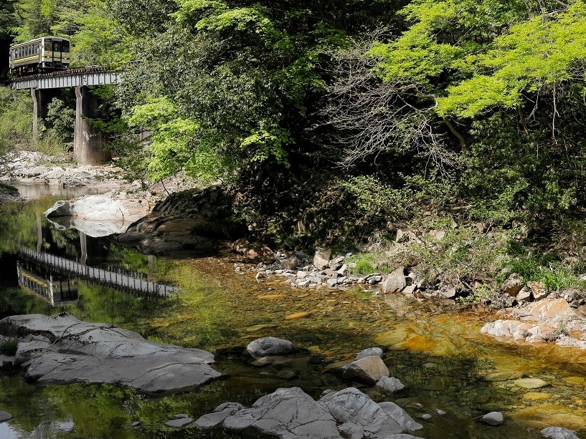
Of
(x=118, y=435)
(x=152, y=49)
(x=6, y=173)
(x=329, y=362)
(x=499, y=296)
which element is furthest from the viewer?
(x=6, y=173)

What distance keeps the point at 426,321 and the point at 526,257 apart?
9.72 feet

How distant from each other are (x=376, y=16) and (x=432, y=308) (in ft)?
29.8

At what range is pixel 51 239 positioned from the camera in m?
22.2

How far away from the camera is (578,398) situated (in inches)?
317

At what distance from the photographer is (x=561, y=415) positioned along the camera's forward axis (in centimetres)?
757

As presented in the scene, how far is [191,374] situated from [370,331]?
3562 millimetres

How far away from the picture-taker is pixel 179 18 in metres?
17.3

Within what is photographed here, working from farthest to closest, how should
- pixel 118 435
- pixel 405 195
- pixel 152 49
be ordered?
pixel 152 49
pixel 405 195
pixel 118 435

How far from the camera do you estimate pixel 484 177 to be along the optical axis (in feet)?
46.4

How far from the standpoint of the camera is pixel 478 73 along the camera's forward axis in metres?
13.8

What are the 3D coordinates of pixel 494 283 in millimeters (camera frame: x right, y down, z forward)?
(4133, 1310, 12456)

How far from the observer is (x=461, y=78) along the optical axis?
48.9 feet

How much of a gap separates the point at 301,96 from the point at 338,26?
2.41 m

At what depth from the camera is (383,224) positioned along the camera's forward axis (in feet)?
53.0

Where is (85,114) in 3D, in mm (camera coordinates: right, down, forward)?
(-12917, -6570, 39615)

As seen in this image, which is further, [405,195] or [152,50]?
[152,50]

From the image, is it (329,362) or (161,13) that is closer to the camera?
(329,362)

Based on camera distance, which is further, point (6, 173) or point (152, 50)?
point (6, 173)

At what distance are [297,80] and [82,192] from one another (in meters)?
21.9

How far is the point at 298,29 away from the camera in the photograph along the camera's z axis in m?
17.4

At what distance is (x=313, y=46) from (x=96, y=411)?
1153 cm

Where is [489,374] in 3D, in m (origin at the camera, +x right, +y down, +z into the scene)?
(2.91, 2.30, 9.04)
